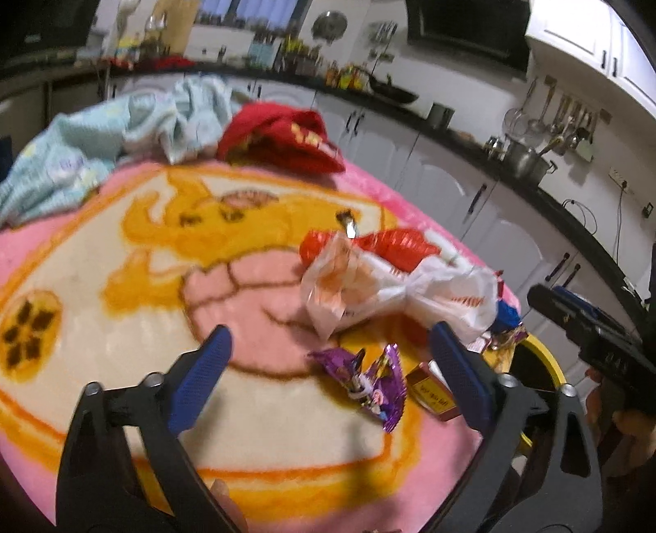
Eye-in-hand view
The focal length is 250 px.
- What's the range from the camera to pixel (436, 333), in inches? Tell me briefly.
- Looks like 4.2 inches.
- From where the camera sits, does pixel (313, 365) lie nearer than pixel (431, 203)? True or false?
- true
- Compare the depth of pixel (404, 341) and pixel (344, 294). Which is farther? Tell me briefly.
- Pixel (404, 341), I'd say.
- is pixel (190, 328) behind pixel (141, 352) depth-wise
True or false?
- true
